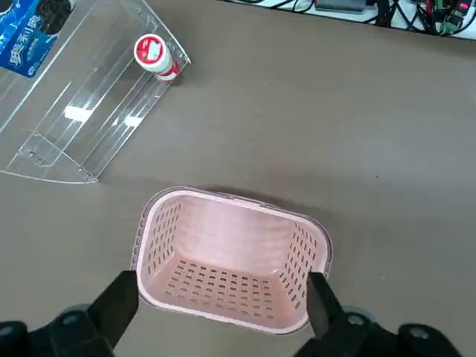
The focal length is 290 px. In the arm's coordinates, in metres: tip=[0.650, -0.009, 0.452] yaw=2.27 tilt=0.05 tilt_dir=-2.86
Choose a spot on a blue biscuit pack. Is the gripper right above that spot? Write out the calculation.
Blue biscuit pack: at (32, 24)
Going straight down, the gripper lands at: (232, 201)
Offset right in the image ≈ -0.236 m
Offset up in the image ≈ 0.223 m
Image right, in the arm's axes = (cos(yaw), sin(yaw)) = (cos(2.27), sin(2.27)) = (-0.644, 0.765)
Image up, in the arm's axes = (-sin(yaw), cos(yaw)) = (-0.765, -0.644)
Move = offset right × image right + offset up × image up = -0.236 × (-0.644, 0.765) + 0.223 × (-0.765, -0.644) = (-0.019, -0.324) m
Target = tip + move = (0.650, -0.009) + (-0.019, -0.324) = (0.631, -0.333) m
Distance to move = √((-0.019)² + (-0.324)²) = 0.325 m
Lined up (within 0.02 m)? 0.325 ≥ 0.02, so no
